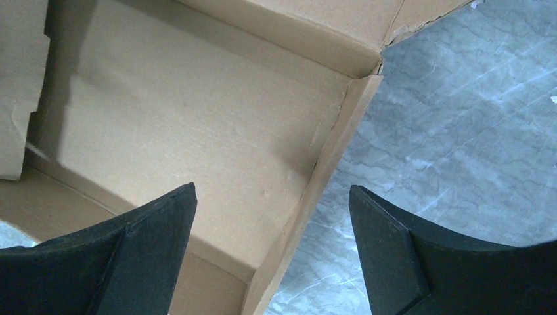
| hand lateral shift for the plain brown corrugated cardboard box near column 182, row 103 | Left by 7.1cm |
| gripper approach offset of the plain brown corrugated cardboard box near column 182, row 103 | 8.6cm |
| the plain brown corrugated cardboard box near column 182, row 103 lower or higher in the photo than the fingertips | Higher |
